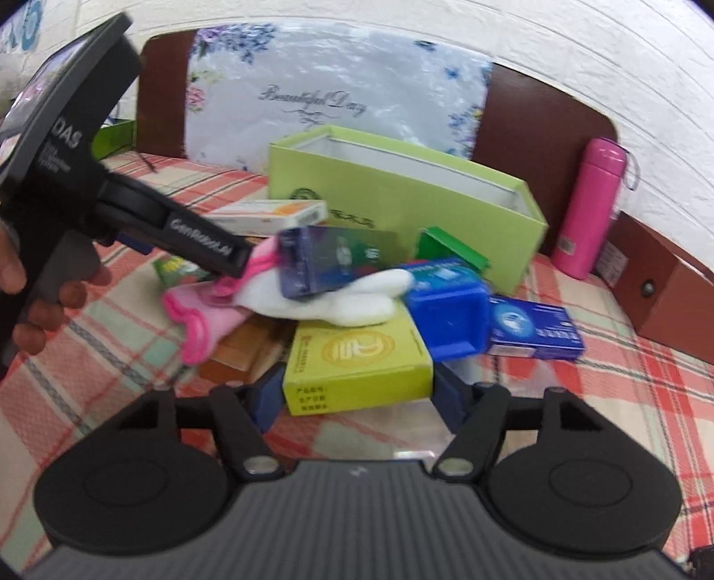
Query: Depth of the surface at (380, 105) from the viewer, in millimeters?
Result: 416 millimeters
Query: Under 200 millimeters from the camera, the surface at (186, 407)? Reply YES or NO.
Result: YES
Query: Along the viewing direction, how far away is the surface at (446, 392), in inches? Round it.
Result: 4 inches
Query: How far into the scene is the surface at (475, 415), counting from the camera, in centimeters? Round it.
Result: 8 centimeters
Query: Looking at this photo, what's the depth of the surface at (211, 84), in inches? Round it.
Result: 18 inches
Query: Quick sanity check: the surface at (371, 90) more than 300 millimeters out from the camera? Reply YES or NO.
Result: YES
